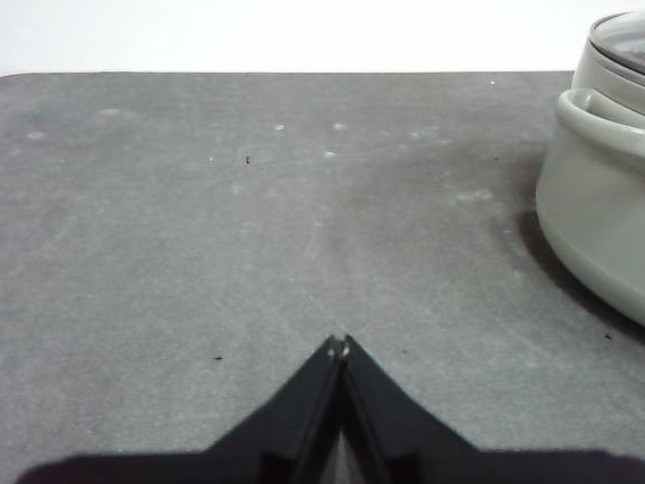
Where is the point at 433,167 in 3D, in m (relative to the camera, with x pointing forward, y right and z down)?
(0.470, 0.102, -0.069)

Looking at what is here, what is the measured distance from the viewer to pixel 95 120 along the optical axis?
1.818 feet

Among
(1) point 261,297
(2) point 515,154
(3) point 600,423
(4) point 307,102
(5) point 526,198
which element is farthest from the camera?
(4) point 307,102

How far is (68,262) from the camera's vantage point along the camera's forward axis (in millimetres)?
343

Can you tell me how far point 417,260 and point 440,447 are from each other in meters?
0.276

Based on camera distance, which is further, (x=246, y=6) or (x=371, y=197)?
(x=246, y=6)

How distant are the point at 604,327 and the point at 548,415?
82 millimetres

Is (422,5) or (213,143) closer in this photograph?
(213,143)

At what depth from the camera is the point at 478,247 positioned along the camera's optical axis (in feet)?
1.185

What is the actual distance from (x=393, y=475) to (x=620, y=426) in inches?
8.78

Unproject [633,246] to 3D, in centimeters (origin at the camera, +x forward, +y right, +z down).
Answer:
(25.8, 15.8, 0.2)

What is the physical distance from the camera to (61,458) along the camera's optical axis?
227 mm

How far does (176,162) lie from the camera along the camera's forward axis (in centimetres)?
47.1

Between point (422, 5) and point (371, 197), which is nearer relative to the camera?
point (371, 197)

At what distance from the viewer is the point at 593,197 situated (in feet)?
0.898

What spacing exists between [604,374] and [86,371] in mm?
268

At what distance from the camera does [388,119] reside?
0.569 metres

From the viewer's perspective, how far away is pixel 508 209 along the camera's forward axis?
0.407 meters

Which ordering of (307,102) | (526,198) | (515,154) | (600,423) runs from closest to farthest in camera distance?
(600,423), (526,198), (515,154), (307,102)

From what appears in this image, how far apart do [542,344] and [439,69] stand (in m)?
0.549

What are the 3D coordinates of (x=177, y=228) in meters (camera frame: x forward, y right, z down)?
(0.379, -0.105, -0.010)

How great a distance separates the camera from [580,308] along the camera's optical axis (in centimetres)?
30.8

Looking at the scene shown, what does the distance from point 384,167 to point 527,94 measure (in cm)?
28.6
